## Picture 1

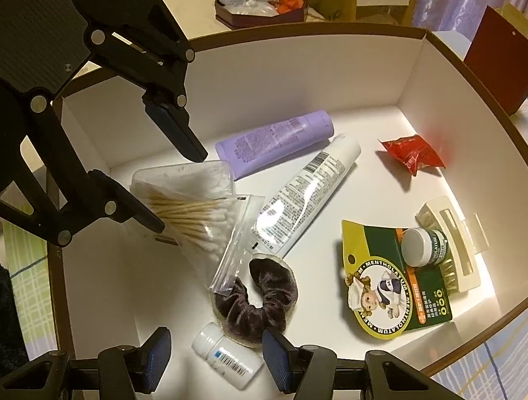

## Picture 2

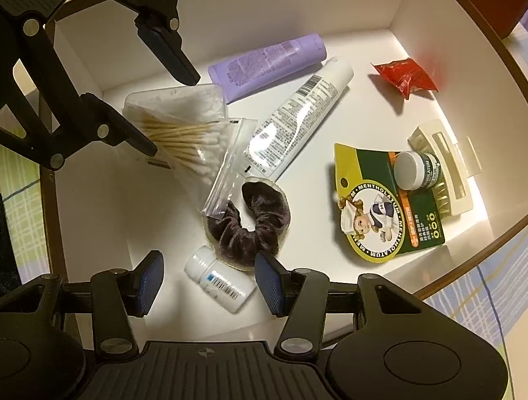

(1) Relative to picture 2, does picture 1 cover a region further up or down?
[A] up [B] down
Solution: A
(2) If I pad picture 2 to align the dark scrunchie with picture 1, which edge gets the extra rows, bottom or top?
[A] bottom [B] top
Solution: B
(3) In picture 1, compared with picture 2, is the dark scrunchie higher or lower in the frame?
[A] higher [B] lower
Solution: B
